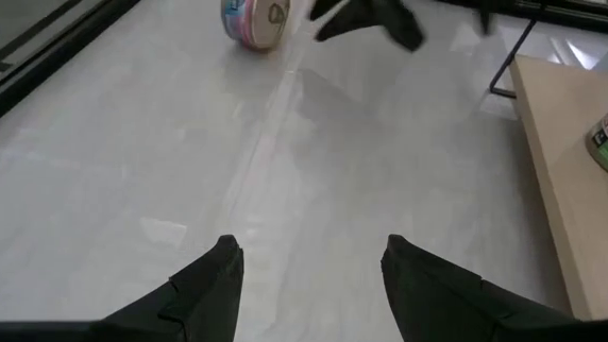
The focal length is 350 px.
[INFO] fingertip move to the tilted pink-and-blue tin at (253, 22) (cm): 4 left, 10 up, 31 forward
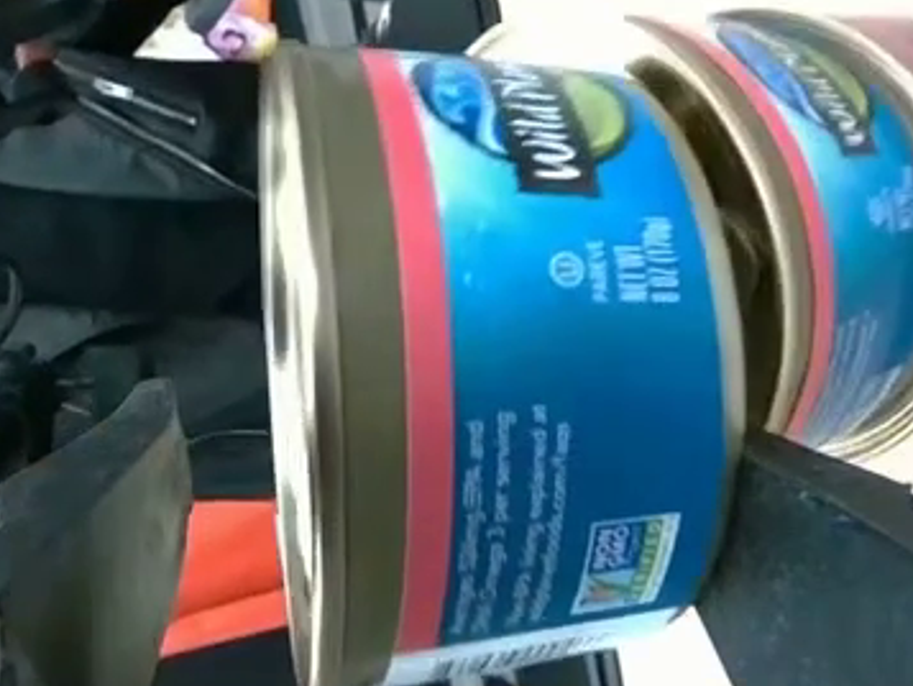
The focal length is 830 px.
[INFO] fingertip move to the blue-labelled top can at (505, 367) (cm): 0 right, 2 up, 2 back
